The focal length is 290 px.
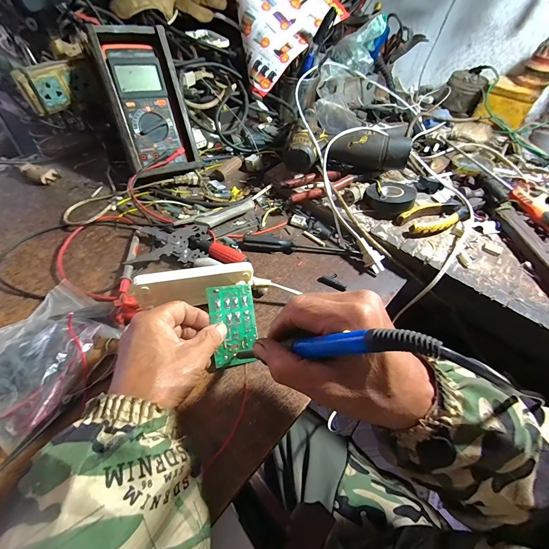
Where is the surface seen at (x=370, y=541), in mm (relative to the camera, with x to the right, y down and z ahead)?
(135, 375, 409)

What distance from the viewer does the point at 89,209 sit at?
44.4 cm

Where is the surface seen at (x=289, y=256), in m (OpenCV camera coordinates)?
(0.022, -0.025, 0.423)

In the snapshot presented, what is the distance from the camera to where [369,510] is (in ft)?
1.498

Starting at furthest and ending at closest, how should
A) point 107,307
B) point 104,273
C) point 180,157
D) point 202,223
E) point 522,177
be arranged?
point 522,177
point 180,157
point 202,223
point 104,273
point 107,307

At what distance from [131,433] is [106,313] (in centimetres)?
16.6

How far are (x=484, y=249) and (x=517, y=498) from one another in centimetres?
31.5

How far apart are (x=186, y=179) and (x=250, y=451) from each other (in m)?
0.408

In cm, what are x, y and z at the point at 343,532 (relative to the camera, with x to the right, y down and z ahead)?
(10.0, 37.4, 42.2)

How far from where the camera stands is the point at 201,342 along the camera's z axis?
0.267 m

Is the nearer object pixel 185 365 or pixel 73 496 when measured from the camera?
pixel 73 496

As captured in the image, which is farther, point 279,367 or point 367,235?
point 367,235

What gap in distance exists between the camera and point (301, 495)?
50.0 centimetres

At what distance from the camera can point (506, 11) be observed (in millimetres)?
675

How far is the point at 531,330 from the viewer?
359 mm

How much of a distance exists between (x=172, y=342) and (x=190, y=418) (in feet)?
0.260

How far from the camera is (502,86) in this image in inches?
26.24

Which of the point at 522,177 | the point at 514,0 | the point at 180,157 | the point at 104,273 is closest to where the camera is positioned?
the point at 104,273

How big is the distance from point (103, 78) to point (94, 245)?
241 millimetres

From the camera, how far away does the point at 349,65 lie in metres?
0.638

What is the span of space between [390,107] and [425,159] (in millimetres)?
172

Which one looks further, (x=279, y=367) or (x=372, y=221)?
(x=372, y=221)

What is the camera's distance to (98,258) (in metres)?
0.385
